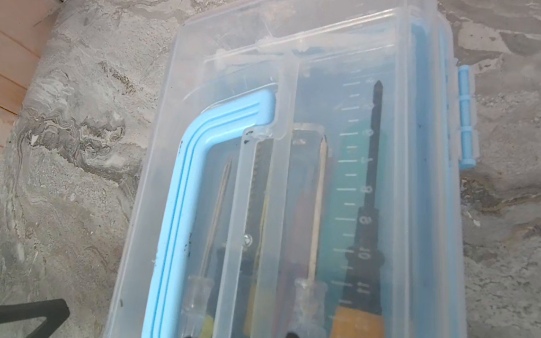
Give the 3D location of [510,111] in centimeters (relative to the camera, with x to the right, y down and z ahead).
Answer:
(15.2, -3.4, 22.2)

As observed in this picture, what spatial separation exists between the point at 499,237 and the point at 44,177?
520mm

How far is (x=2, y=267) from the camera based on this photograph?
0.41m

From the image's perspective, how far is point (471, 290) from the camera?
0.653 ft

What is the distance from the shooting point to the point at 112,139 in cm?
39.1

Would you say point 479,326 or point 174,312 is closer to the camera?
point 174,312

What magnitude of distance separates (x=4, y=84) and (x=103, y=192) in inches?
16.91

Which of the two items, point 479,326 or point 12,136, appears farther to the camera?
point 12,136

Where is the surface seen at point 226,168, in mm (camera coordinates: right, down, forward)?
(-22, 0, 153)

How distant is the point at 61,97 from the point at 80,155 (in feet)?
0.46

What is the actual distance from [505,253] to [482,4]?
6.60 inches

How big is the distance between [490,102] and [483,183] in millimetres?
53

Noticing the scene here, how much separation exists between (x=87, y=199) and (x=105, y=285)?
0.368 ft

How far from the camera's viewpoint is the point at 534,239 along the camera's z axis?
0.20 m

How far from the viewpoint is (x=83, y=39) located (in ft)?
1.69

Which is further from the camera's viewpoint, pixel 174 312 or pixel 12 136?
pixel 12 136

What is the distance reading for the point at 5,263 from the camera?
0.41 m

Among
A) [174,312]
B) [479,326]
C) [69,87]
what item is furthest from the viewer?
[69,87]

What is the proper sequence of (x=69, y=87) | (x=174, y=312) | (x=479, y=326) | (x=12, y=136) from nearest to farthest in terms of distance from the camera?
1. (x=174, y=312)
2. (x=479, y=326)
3. (x=69, y=87)
4. (x=12, y=136)

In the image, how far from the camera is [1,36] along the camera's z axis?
0.57m

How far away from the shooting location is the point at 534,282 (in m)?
0.19

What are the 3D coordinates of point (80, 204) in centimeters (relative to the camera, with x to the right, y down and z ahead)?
(-24.2, 4.3, 37.7)

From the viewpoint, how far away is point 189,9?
16.00 inches
